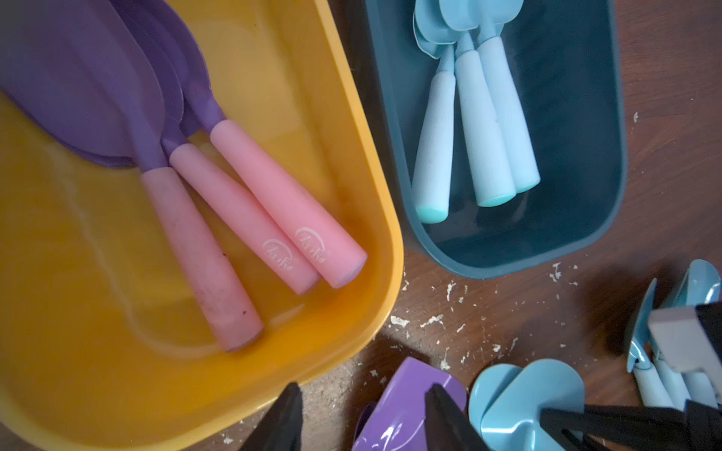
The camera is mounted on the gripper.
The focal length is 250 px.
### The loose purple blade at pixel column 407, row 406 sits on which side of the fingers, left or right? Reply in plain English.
To center on the loose purple blade at pixel column 407, row 406, the arm must translate right.

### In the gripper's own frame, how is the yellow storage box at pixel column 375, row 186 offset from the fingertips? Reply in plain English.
The hand-frame displacement from the fingertips to the yellow storage box at pixel column 375, row 186 is 0.7 cm right, 5.2 cm up and 5.7 cm forward.

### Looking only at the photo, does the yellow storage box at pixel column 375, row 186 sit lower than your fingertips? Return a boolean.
False.

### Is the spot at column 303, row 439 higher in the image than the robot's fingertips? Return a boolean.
False.

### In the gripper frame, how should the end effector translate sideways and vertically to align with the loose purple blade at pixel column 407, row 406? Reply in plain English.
In gripper coordinates, pointing the fingers straight at the loose purple blade at pixel column 407, row 406 calls for a shift of 3.4 cm right and 10.0 cm down.

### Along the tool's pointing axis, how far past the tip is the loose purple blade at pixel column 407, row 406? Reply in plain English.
The forward distance from the fingertips along the approach axis to the loose purple blade at pixel column 407, row 406 is 5.0 cm.

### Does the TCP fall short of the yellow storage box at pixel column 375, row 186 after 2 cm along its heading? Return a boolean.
True

